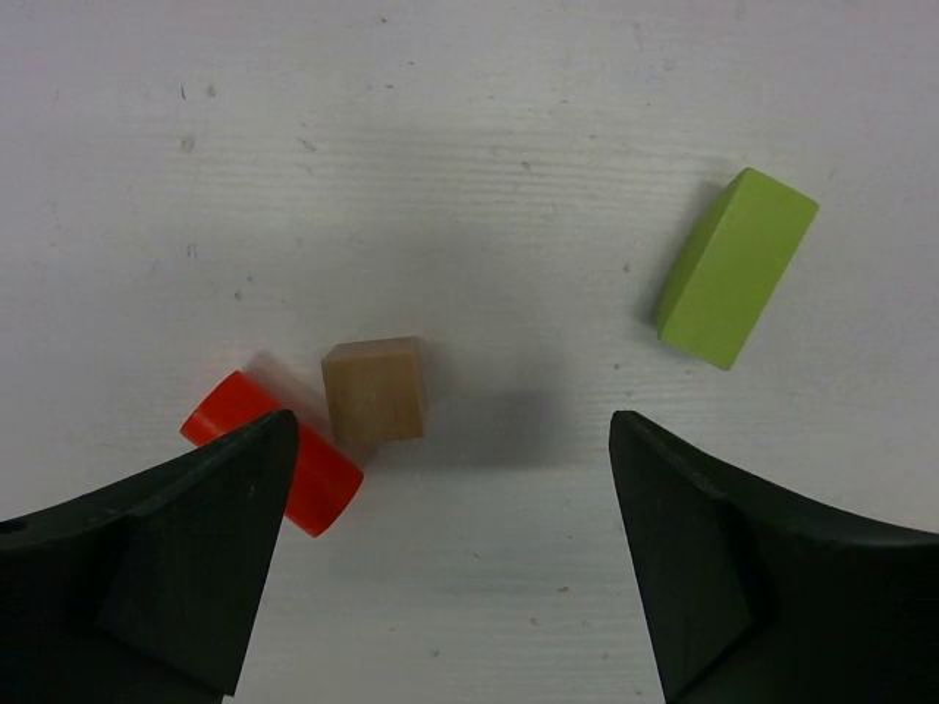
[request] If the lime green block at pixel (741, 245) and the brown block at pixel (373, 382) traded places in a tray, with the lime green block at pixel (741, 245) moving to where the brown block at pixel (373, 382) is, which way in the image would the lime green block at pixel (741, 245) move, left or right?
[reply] Left.
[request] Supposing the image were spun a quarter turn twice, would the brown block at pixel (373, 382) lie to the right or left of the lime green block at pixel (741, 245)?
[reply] Right.
